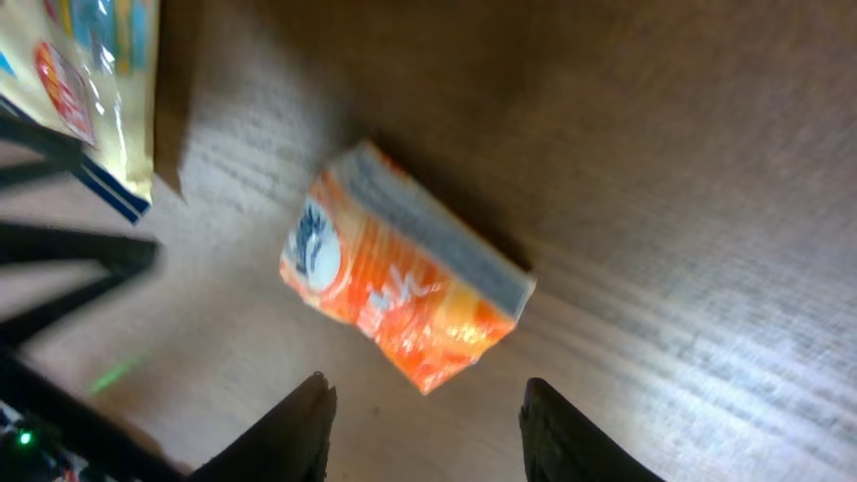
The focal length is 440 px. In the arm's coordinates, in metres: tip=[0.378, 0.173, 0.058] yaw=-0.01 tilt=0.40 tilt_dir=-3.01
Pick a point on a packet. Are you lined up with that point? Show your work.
Packet: at (388, 265)
Going straight down, the gripper lands at: (472, 310)
Gap right in the image ≈ -0.026 m
Gap up in the image ≈ 0.009 m
Image right, in the arm's axes = (cos(yaw), sin(yaw)) = (cos(-0.01), sin(-0.01)) = (1.000, -0.010)
Image up, in the arm's axes = (-sin(yaw), cos(yaw)) = (0.010, 1.000)
Move = gap right · image right + gap up · image up = -0.026 · (1.000, -0.010) + 0.009 · (0.010, 1.000) = (-0.026, 0.009) m
Target = tip + move = (0.378, 0.173) + (-0.026, 0.009) = (0.352, 0.182) m
Distance to move = √((-0.026)² + 0.009²) = 0.028 m
Lined up (within 0.02 m)? 0.028 ≥ 0.02, so no
